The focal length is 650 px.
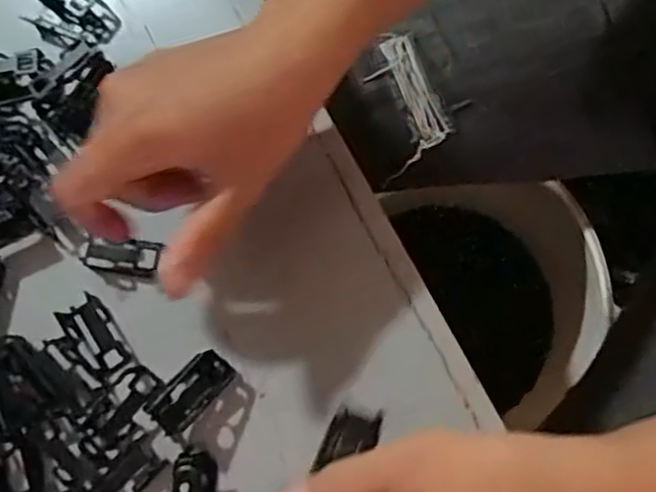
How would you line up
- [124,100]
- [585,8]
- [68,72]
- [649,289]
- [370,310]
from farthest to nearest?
[649,289]
[585,8]
[68,72]
[370,310]
[124,100]

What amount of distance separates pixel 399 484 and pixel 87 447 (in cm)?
16.9

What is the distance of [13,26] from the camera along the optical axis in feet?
2.062

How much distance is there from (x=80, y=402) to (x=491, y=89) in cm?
30.9

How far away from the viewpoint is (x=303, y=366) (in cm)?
32.6

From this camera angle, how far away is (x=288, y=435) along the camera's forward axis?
0.322 meters

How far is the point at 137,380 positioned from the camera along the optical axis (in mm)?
340

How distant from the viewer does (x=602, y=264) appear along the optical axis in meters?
0.492

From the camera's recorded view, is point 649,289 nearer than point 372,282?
No

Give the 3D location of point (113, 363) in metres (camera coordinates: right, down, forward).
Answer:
(-0.103, 0.058, 0.344)

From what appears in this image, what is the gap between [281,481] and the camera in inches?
12.58

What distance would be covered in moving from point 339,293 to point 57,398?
144 mm

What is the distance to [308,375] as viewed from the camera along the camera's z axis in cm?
32.5

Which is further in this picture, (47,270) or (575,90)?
(575,90)

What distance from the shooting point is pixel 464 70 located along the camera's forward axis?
43.5 cm

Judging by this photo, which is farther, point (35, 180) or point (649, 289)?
point (649, 289)

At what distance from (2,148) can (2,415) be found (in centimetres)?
13.3

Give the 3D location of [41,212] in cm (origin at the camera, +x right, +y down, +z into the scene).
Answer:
(-14.4, -1.8, 35.8)

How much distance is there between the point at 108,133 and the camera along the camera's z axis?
0.264 meters

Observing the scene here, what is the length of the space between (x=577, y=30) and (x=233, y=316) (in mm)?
298

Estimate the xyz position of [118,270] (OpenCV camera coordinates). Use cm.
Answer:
(-10.2, 1.2, 34.7)

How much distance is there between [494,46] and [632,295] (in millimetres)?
240

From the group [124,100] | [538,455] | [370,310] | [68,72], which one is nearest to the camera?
[538,455]
